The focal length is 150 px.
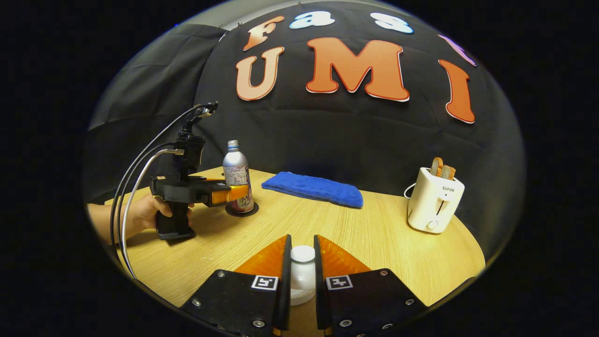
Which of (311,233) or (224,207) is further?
(224,207)

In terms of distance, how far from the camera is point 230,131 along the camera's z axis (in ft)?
2.38

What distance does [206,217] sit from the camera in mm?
318

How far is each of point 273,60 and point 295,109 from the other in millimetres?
313

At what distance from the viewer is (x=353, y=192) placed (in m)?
0.52

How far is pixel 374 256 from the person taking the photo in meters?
0.23

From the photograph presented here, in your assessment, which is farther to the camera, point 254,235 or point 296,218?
point 296,218

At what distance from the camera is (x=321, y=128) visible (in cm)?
53.8

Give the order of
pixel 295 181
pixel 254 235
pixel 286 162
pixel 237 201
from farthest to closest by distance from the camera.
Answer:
pixel 286 162, pixel 295 181, pixel 237 201, pixel 254 235

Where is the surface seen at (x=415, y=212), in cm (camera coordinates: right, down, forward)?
(30.8, 12.3, 30.0)

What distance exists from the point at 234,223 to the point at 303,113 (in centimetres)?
48.9

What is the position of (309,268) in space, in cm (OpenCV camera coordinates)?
(0.7, 9.0, 9.9)

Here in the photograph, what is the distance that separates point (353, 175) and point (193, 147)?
1.723 feet

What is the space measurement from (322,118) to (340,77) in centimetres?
19.5

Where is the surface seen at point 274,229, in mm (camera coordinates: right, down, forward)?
(-60, 150, 321)

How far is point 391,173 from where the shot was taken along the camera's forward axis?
0.48 metres

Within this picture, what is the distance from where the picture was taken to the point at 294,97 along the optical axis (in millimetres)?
525

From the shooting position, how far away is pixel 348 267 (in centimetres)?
8.8

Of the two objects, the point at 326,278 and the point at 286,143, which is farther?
the point at 286,143

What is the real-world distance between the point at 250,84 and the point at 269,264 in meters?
0.76

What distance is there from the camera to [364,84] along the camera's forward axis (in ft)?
1.30

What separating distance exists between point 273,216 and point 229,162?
19.1 centimetres

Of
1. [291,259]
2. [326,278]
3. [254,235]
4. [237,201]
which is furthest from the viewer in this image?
[237,201]
